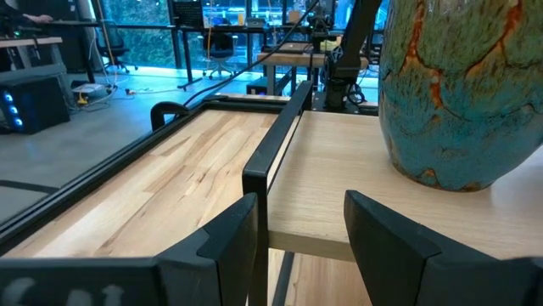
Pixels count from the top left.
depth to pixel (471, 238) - 129 millimeters
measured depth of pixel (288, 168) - 191 millimeters
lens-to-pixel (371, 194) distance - 163 millimeters
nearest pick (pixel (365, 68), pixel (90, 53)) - pixel (365, 68)
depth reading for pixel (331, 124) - 274 millimeters
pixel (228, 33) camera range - 4181 millimeters
